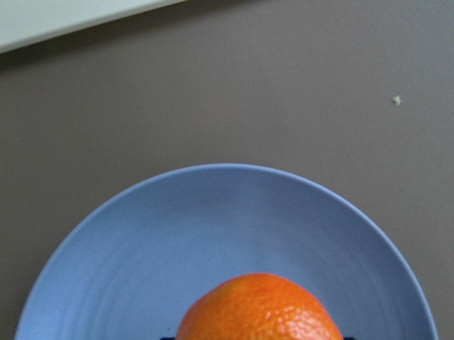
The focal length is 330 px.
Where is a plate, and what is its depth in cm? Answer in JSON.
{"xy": [193, 228], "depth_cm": 20.3}
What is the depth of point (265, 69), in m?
0.223
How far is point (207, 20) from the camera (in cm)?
22.5
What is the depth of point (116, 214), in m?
0.183
